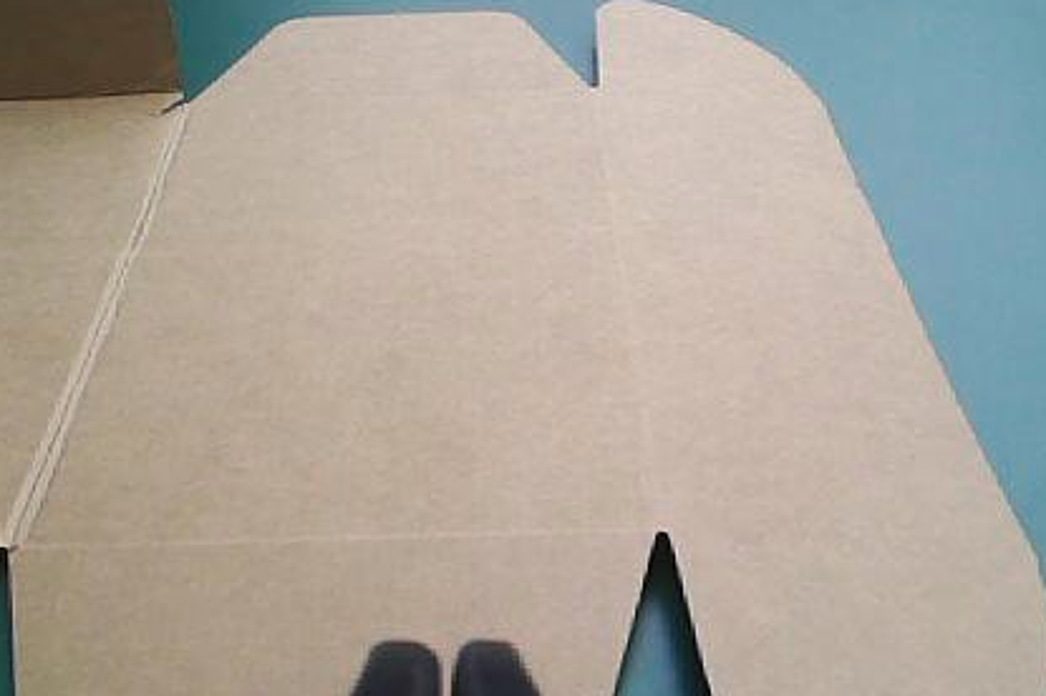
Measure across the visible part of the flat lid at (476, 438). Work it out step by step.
Actual size ≈ 28.1 cm
Edges: (60, 465), (958, 407)
Size in the image = √((958 − 60)² + (465 − 407)²) = 900 px
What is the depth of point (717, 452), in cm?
38.0
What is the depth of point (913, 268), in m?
0.46
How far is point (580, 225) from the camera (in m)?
0.48
